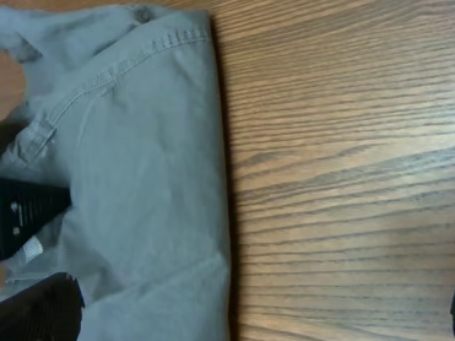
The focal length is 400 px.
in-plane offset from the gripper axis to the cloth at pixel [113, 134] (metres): 0.128 to the left, then 0.054 down
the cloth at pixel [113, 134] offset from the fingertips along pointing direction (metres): 0.233
